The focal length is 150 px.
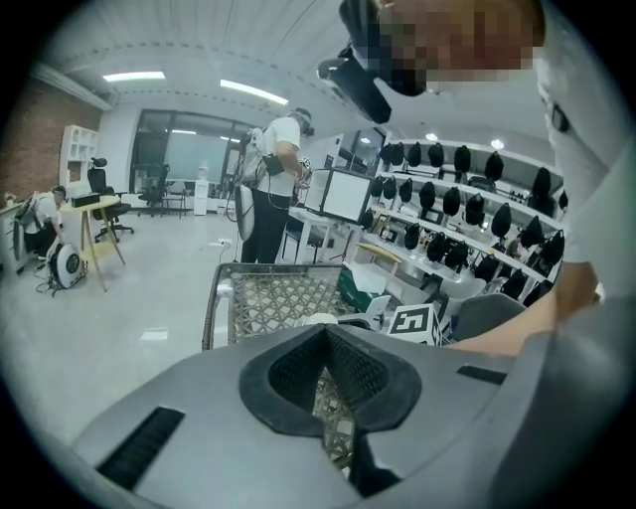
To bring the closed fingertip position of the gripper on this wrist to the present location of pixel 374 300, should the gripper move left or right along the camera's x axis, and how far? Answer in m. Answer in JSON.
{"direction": "right", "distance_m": 0.134}

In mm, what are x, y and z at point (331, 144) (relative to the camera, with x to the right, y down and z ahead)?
(317, -3535, 4277)

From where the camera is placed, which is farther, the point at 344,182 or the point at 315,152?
the point at 315,152

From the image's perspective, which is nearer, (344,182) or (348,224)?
(344,182)

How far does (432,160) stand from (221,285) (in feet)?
5.890

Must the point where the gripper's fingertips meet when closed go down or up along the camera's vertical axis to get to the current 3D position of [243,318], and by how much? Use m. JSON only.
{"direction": "down", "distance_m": 0.097}

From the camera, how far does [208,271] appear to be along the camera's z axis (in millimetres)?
1361

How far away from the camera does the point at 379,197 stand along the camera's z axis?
5.442 ft

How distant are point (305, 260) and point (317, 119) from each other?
331.0 centimetres

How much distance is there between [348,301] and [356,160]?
6.275 m

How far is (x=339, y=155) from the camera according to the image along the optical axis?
4.853 metres

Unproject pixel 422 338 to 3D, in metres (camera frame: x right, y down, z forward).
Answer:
(0.120, 0.102, 0.144)

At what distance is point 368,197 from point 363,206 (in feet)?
0.300

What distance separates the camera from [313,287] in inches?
20.00

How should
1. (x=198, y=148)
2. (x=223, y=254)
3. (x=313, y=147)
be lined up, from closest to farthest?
(x=223, y=254) < (x=198, y=148) < (x=313, y=147)

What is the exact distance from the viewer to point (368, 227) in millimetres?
1760

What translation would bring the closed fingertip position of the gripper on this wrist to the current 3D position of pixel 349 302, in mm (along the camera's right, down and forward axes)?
(82, 110, 360)

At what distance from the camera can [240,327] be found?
278mm

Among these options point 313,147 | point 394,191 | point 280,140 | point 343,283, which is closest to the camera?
point 343,283

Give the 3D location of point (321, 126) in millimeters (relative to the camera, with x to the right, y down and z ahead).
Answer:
(-6, -3165, 3114)

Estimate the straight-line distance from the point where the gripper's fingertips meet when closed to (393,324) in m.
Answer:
0.135

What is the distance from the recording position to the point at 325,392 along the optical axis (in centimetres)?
20.5

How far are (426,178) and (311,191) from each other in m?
1.195

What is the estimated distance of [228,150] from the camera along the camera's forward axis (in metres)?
3.061

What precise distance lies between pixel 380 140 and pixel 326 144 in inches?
121.82

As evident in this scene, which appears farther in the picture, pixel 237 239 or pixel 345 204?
pixel 237 239

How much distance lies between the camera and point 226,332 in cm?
26.7
